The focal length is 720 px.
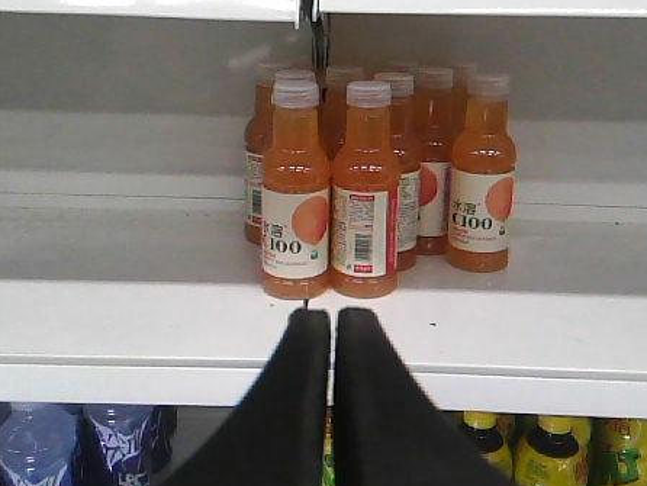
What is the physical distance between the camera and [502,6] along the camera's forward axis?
448mm

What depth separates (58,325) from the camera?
0.62 metres

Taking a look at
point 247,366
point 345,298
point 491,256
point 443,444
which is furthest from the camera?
point 491,256

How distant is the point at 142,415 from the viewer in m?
0.78

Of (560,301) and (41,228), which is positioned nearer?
(560,301)

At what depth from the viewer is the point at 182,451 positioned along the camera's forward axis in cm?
91.8

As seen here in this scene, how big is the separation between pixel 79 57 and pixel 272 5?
1.448 ft

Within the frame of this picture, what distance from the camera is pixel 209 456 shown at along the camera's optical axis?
7.7cm

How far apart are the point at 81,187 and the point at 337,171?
386 millimetres

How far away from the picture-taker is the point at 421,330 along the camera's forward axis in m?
0.62

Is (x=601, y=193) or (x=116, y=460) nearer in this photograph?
(x=116, y=460)

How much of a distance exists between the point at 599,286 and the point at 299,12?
422 millimetres

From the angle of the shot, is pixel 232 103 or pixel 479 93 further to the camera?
pixel 232 103

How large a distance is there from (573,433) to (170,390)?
369 mm

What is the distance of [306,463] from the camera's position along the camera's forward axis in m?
0.07

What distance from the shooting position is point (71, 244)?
0.77 metres

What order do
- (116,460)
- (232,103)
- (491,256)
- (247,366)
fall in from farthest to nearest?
(232,103) > (116,460) > (491,256) > (247,366)

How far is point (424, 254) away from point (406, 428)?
2.241ft

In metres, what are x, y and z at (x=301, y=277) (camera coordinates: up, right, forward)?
(-0.032, -0.021, 0.657)

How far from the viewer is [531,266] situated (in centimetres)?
74.2

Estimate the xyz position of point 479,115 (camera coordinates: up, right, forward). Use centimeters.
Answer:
(12.2, 14.9, 68.1)

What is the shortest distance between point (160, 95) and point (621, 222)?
1.861ft

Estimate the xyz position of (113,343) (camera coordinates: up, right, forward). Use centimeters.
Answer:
(-8.0, -16.9, 59.4)
